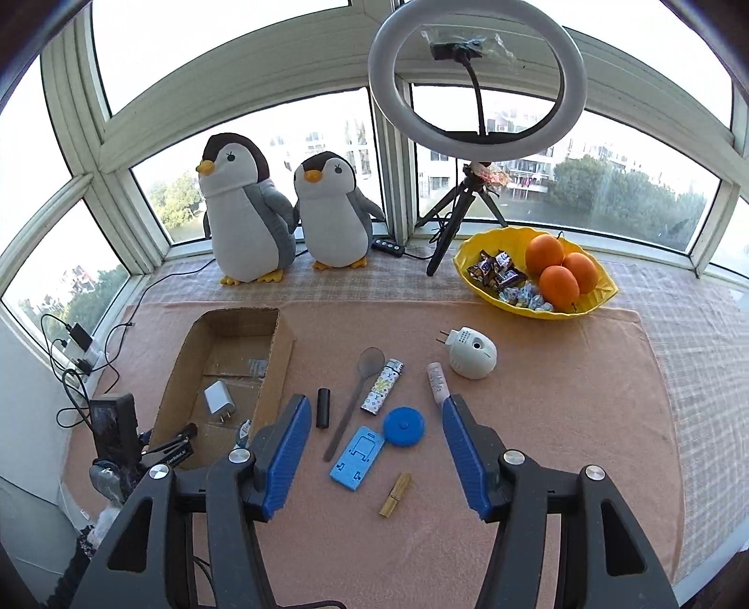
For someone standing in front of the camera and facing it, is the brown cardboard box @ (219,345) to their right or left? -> Right
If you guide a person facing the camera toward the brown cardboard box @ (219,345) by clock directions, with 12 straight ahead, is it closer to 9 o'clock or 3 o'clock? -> 3 o'clock
